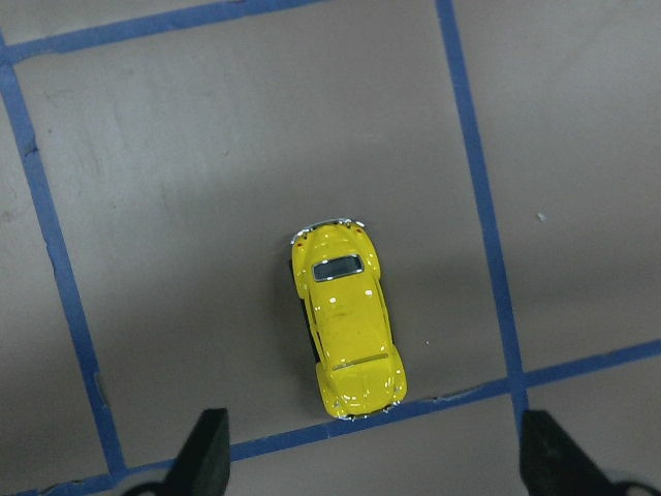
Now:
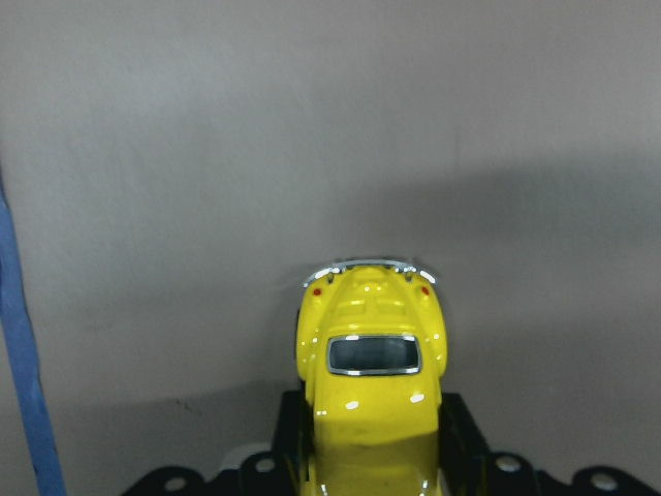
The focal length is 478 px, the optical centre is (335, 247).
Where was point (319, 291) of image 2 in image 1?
moved
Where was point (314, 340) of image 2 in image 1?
moved
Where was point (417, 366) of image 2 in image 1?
moved
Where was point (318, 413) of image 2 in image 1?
moved
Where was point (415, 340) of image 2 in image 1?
moved
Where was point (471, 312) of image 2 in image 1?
out of view
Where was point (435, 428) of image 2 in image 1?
moved
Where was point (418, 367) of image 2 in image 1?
moved
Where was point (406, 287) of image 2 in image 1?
moved
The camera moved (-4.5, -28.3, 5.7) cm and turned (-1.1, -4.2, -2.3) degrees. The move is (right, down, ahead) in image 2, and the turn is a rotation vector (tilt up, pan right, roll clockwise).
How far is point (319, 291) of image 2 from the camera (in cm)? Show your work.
Same point in image 1: it moved, so can't triangulate
Depth ≈ 14.9 cm
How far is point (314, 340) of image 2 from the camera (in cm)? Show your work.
Same point in image 1: it moved, so can't triangulate
Depth ≈ 14.4 cm
